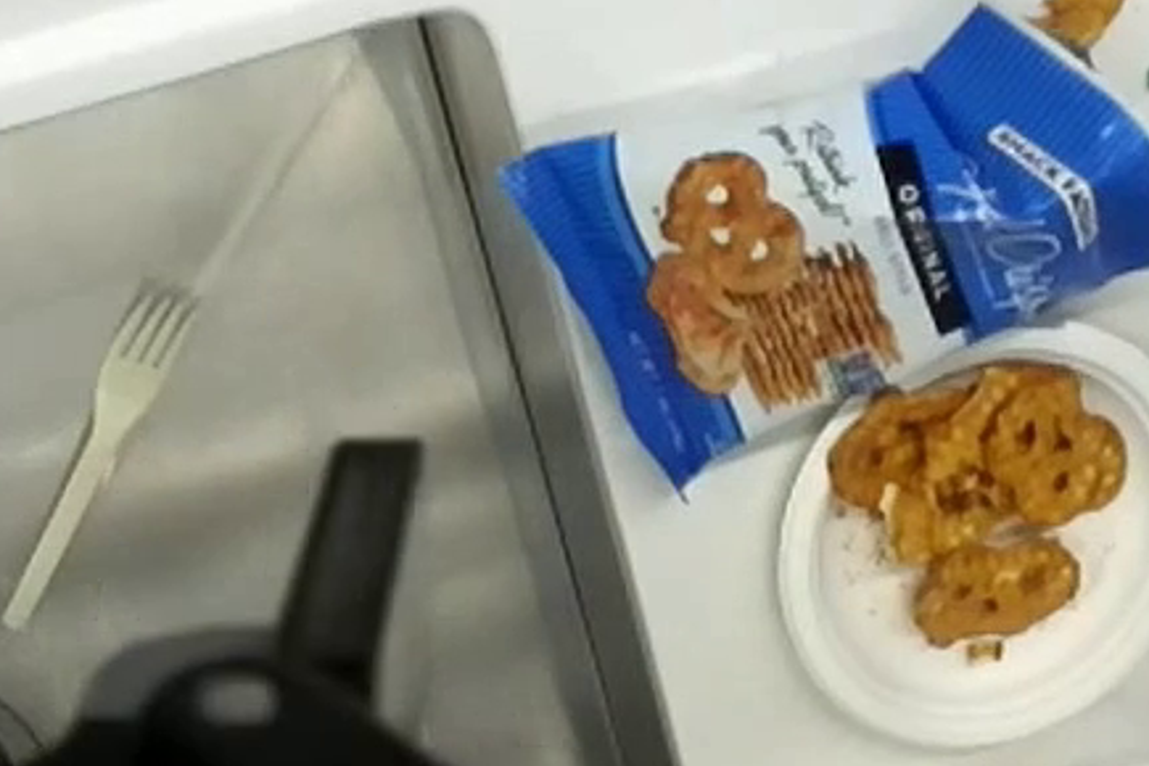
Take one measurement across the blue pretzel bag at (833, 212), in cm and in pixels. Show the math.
True size: about 16.1 cm
Edge pixels: (590, 325), (1103, 88)
Size in pixels = sqrt((1103 - 590)^2 + (325 - 88)^2) = 565 px
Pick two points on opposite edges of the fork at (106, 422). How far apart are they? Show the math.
True size: about 15.5 cm
Edge pixels: (5, 626), (174, 288)
Size in pixels = sqrt((174 - 5)^2 + (626 - 288)^2) = 378 px
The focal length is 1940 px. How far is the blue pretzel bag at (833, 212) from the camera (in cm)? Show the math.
Distance from the camera = focal length * true size / size in pixels = 1940 * 16.1 / 565 = 55.3 cm
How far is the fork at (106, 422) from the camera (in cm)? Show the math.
Distance from the camera = focal length * true size / size in pixels = 1940 * 15.5 / 378 = 79.6 cm
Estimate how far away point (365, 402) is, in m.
0.785
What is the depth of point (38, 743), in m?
0.788
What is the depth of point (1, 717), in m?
0.789
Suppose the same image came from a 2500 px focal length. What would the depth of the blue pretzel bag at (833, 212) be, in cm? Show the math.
Distance from the camera = focal length * true size / size in pixels = 2500 * 16.1 / 565 = 71.2 cm
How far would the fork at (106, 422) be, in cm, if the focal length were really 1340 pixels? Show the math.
Distance from the camera = focal length * true size / size in pixels = 1340 * 15.5 / 378 = 54.9 cm
